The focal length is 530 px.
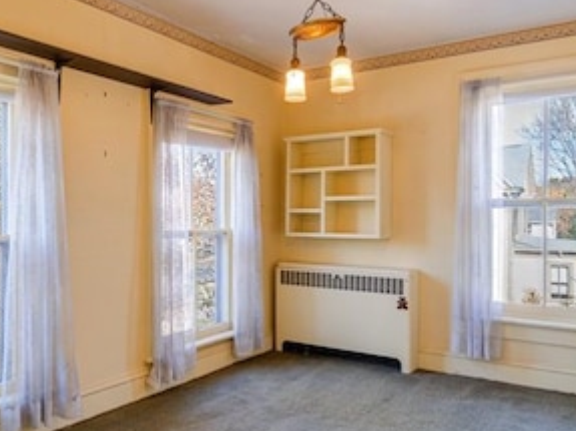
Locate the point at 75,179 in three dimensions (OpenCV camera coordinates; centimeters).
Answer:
(-130, -22, 322)

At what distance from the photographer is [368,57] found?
4.70 m

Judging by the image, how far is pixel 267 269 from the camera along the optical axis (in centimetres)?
503

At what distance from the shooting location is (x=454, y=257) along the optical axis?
4228 mm

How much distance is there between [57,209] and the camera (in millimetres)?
2946

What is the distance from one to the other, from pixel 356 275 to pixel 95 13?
112 inches

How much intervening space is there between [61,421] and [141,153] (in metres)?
1.75

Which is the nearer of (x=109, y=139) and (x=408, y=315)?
(x=109, y=139)

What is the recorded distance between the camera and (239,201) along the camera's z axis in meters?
4.49

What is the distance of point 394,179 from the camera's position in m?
4.65

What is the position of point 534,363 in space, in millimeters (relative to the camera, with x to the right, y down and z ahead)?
(1839, 1111, 4014)

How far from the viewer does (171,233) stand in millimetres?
3737

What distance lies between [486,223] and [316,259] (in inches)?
63.5

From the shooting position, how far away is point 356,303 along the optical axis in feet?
15.0

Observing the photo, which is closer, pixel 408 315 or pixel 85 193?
pixel 85 193

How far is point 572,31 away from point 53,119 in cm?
357

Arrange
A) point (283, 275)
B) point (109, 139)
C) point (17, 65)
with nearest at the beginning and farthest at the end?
point (17, 65)
point (109, 139)
point (283, 275)

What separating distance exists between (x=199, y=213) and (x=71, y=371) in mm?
1669

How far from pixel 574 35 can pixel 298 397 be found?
3262 mm

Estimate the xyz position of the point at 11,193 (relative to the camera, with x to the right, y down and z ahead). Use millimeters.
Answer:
(-1524, -121, 2901)

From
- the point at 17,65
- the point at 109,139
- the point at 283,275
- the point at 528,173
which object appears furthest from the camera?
the point at 283,275

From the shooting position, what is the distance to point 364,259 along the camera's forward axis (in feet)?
15.7

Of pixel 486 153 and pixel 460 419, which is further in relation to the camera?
pixel 486 153
